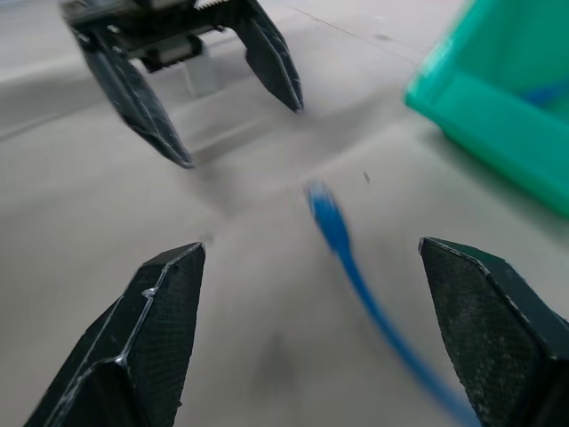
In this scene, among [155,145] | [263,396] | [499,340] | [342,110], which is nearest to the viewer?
[499,340]

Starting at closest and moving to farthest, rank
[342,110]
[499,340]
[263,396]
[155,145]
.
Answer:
[499,340] < [263,396] < [155,145] < [342,110]

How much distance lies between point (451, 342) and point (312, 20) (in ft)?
1.073

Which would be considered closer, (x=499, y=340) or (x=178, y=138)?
(x=499, y=340)

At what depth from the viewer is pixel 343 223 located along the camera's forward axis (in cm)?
15.8

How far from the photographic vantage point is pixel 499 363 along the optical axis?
66 millimetres

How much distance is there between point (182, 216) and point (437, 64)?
0.146 m

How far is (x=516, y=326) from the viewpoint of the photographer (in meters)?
0.062

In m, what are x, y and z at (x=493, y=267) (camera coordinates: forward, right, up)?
(0.072, 0.044, -0.011)

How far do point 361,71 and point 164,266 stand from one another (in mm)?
226

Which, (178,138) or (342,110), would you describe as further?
(342,110)

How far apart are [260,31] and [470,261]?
0.502 feet

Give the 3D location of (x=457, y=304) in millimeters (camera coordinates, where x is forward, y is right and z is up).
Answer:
(82, 41, -21)

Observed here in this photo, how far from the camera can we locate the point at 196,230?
163 mm

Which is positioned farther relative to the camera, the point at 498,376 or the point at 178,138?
the point at 178,138

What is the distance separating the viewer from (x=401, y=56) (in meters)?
0.264

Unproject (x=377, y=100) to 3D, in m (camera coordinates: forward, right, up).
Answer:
(0.226, 0.061, 0.073)

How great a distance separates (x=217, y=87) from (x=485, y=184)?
181mm

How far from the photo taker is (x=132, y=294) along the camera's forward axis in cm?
6.9

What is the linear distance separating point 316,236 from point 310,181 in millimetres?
37

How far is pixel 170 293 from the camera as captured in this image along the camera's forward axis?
2.97 inches

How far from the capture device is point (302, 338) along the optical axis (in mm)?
122

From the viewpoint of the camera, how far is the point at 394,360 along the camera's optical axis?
11.2 centimetres
